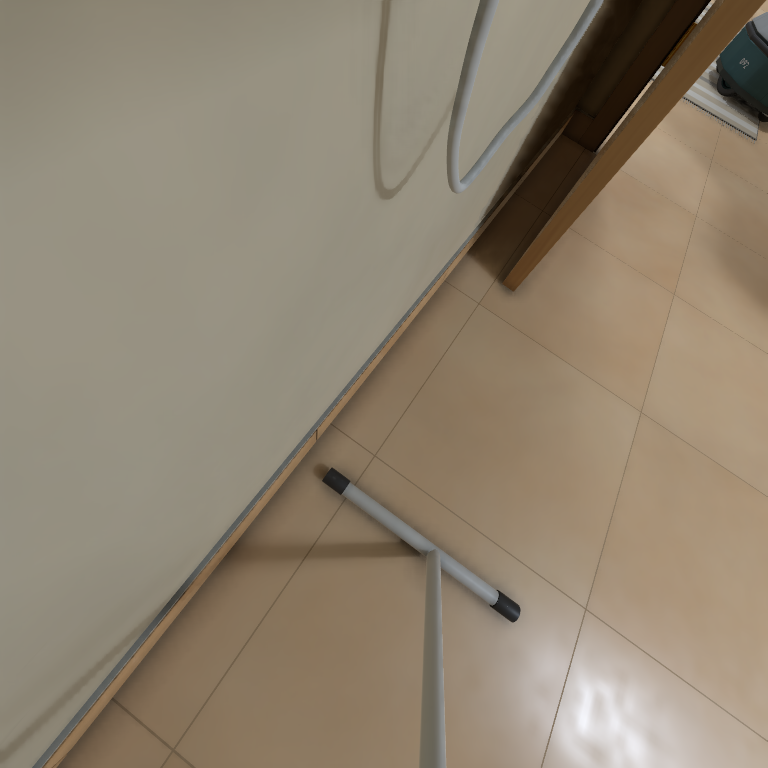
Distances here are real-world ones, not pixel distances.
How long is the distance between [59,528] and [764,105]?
8.855 ft

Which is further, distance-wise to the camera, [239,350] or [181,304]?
[239,350]

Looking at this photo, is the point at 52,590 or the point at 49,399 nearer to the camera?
the point at 49,399

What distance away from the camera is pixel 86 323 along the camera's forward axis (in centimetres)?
9.8

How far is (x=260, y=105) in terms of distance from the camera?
0.339 ft

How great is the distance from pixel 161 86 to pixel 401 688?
65.4 cm

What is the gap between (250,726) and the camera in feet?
1.410

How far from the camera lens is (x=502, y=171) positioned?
605 mm

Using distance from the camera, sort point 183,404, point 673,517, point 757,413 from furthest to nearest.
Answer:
point 757,413, point 673,517, point 183,404

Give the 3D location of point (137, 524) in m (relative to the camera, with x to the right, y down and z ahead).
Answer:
(-0.155, 0.088, 0.206)

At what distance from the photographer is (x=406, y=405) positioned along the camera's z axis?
0.650 meters

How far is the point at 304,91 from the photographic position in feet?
0.376

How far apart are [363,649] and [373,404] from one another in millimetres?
385

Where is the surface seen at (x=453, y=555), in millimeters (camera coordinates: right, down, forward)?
(119, 293, 560)

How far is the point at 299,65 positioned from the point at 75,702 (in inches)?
21.50

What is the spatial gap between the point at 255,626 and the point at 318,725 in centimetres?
15.1

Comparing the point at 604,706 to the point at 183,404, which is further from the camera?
the point at 604,706

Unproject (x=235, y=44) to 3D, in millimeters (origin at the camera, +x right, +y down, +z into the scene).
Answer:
(-39, -90, 86)

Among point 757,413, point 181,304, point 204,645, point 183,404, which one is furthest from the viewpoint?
point 757,413

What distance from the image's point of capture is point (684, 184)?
3.973ft

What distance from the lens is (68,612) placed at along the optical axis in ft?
0.649

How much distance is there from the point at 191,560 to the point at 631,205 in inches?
58.70

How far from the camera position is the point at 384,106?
16.1cm
